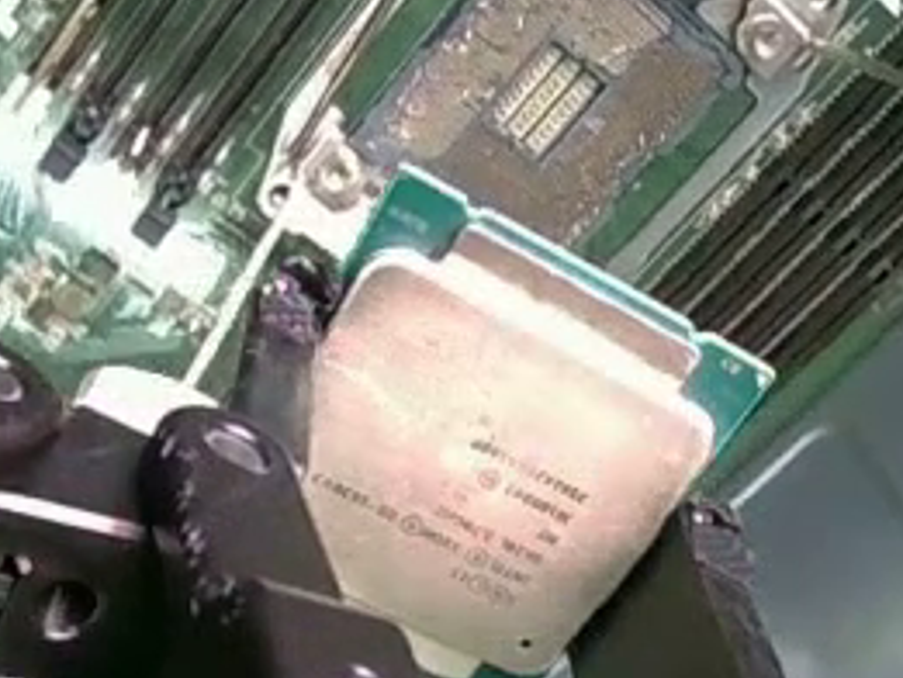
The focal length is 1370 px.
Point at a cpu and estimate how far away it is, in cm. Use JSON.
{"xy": [496, 434], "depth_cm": 14.3}
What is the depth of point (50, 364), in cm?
29.3
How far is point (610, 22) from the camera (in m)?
0.254
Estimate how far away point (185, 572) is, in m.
0.100
